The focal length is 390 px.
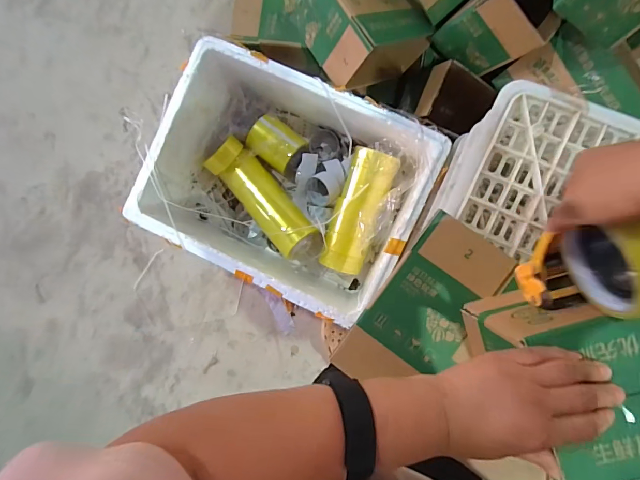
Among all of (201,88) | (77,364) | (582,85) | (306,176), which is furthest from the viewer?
(77,364)

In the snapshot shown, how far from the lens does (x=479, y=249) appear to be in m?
0.521

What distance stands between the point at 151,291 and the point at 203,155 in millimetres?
440

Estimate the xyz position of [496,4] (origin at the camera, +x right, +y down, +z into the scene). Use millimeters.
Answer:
(318, -423, 697)

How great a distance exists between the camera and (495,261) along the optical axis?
1.697ft

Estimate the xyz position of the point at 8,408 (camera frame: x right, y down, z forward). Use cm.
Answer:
(-91.4, 49.5, 113.6)

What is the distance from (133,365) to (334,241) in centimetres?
71.4

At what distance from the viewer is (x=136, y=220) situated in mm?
856

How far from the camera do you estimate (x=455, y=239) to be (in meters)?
0.527

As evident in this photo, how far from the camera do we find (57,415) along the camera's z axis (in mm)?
1145

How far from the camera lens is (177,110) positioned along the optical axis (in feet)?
2.820

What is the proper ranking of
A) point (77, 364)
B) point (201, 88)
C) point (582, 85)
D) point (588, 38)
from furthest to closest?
point (77, 364)
point (201, 88)
point (582, 85)
point (588, 38)

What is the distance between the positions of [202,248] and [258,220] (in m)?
0.197

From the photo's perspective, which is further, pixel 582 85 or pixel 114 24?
pixel 114 24

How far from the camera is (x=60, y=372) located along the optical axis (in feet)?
3.818

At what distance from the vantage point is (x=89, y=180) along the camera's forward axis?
1.193 m

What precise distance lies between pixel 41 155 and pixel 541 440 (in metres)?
1.412

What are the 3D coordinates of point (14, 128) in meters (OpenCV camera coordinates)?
(-0.900, -0.329, 1.143)

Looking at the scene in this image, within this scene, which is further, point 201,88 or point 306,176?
point 306,176

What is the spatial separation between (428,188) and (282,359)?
2.115 feet

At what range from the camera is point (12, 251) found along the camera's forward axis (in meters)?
1.183

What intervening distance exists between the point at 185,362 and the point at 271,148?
0.668m

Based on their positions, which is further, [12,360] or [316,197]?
[12,360]
